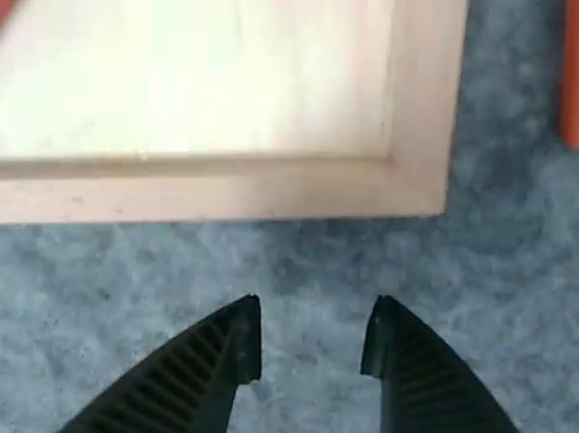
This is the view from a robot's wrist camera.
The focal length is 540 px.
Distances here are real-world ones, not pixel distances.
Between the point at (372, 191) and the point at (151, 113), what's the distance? That's roughly 0.052 m.
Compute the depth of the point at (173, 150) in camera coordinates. Close to 0.122 m.
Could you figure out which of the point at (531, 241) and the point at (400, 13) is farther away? That's the point at (531, 241).
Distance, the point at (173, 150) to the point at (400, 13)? ~0.056 m
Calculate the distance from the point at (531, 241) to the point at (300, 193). The distance is about 0.057 m.
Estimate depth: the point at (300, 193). Maybe 0.122 m.
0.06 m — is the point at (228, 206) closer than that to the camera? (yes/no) no
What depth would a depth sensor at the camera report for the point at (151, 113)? Around 0.119 m.
